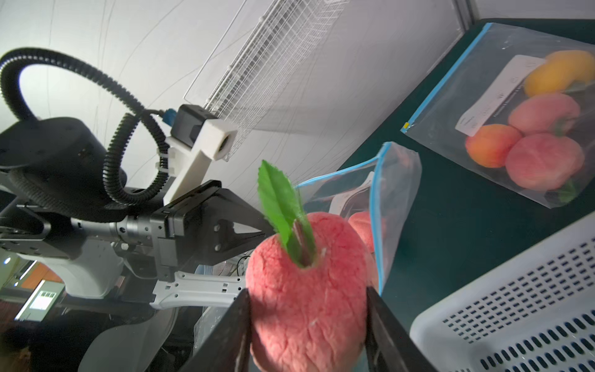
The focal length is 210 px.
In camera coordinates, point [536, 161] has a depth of 11.2 in.
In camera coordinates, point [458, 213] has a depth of 15.1 in.
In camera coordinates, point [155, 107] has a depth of 19.6 in.
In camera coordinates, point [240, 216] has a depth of 7.7 in.
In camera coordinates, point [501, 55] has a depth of 16.2 in.
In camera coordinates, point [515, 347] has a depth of 10.3 in.
